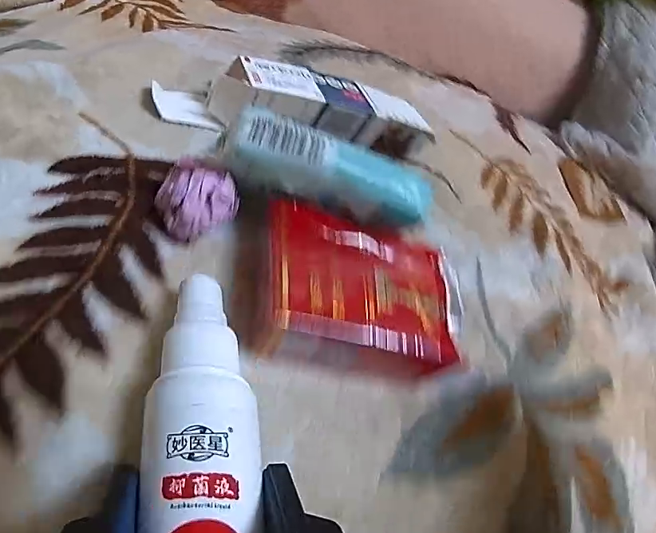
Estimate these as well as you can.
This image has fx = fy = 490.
distance from camera to the spot at [56, 249] - 5.7 inches.
the spot at [254, 278] distance from viewpoint - 6.9 inches.
the spot at [559, 238]/the spot at [133, 254] farther from lens - The spot at [559, 238].
sensor-to-spot at [404, 138] distance - 10.8 inches.
lens-to-spot at [7, 17] distance - 9.6 inches.
